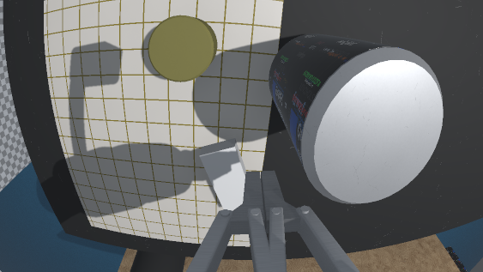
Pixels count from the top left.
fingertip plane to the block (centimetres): 4.0
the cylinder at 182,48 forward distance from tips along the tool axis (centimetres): 2.4
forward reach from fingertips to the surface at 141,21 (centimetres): 5.3
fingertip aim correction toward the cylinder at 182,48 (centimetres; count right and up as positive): -5.1, 8.2
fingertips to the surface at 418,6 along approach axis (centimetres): 5.8
